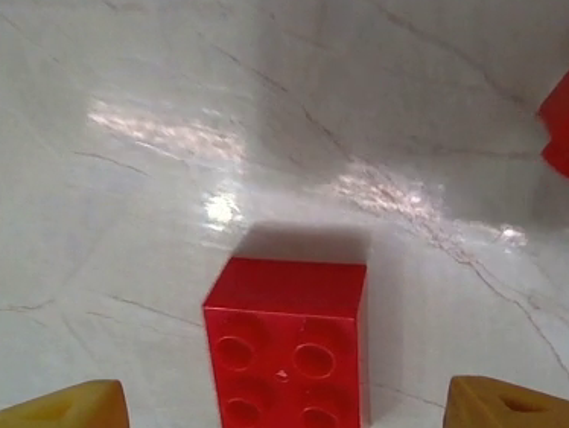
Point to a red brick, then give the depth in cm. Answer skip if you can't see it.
<289, 376>, 12 centimeters

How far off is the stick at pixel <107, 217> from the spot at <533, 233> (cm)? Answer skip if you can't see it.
skip

